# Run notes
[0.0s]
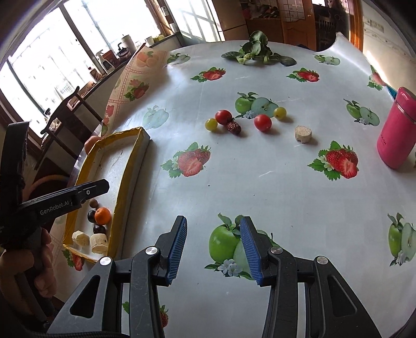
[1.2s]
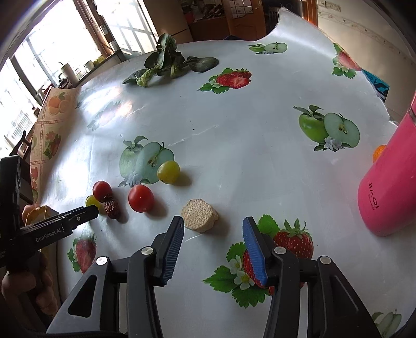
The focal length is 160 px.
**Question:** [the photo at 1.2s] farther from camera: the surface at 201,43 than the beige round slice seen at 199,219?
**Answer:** Yes

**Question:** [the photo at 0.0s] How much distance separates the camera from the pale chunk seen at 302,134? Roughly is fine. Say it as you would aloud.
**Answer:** Two hundred fifteen millimetres

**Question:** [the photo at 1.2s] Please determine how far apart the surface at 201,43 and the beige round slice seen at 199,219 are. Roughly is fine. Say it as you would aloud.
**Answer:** Four hundred four millimetres

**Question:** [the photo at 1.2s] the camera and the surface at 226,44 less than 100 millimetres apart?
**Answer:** No

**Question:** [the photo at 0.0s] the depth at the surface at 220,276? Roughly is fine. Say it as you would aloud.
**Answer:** One hundred sixty-two millimetres

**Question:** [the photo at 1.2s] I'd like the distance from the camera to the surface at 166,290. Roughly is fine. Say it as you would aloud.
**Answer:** One hundred twenty millimetres

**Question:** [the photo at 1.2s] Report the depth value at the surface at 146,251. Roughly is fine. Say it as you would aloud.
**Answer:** Seventy-five millimetres

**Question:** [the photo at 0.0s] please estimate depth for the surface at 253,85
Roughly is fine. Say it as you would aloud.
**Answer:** Three hundred sixteen millimetres

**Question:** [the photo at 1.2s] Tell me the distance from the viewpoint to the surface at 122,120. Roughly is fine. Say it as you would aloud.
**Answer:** Two hundred forty-two millimetres

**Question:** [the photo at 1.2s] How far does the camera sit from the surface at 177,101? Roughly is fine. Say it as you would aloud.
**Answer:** Two hundred thirty-three millimetres

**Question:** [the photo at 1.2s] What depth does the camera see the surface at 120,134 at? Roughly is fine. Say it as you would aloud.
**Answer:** Two hundred twenty-nine millimetres

